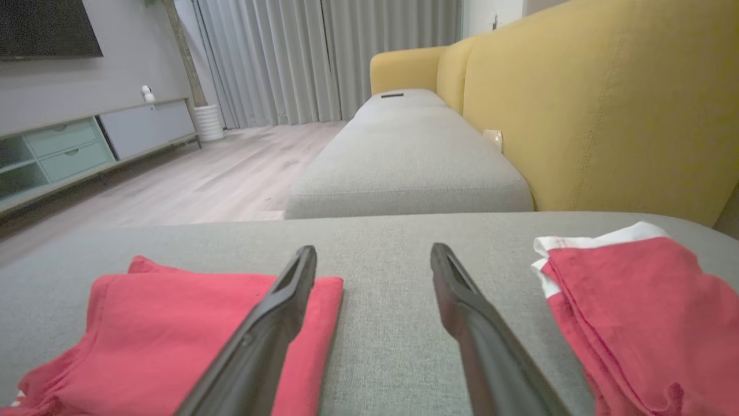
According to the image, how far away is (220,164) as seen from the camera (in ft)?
7.432

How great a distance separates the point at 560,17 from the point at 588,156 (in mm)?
311

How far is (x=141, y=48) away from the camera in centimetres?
255.8

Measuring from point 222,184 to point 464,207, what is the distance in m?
1.682

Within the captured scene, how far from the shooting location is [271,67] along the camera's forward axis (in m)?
3.448

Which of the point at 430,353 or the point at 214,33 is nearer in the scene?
the point at 430,353

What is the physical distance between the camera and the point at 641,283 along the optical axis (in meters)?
0.180

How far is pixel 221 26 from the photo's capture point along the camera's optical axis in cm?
328.4

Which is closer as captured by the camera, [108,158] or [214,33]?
[108,158]

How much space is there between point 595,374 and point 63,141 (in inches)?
99.92

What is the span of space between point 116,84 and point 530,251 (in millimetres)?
3324

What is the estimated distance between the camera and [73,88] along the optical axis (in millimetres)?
1974

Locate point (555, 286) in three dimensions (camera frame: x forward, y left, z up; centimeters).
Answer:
(18.8, -12.4, -3.8)

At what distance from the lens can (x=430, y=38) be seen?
3.142m

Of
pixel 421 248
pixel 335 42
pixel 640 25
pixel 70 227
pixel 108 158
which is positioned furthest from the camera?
pixel 335 42

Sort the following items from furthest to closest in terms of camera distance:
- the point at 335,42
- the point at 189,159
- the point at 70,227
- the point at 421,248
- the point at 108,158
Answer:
the point at 335,42, the point at 189,159, the point at 108,158, the point at 70,227, the point at 421,248

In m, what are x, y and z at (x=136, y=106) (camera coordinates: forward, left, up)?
(2.118, 1.788, 0.953)

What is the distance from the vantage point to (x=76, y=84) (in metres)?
2.004

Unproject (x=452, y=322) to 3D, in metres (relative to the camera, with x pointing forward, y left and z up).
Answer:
(0.084, -0.025, -0.027)

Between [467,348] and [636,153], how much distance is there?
57.6cm

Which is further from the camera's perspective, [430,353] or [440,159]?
[440,159]

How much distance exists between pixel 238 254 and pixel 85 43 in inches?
115.38

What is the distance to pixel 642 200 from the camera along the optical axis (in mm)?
481
